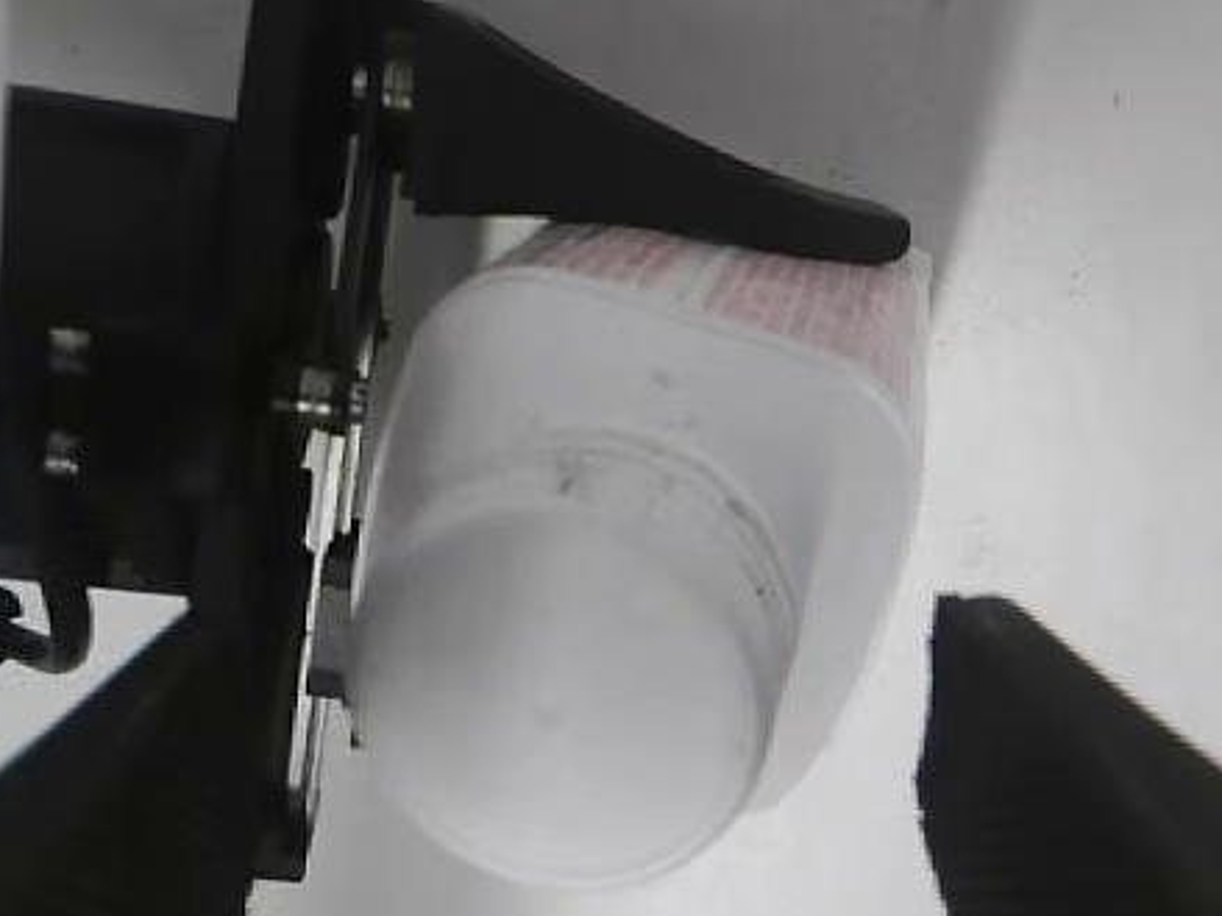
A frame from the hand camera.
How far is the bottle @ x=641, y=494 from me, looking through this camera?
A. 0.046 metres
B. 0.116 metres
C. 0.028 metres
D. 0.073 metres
B
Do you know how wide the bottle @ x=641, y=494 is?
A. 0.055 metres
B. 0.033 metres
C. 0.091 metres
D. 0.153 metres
A
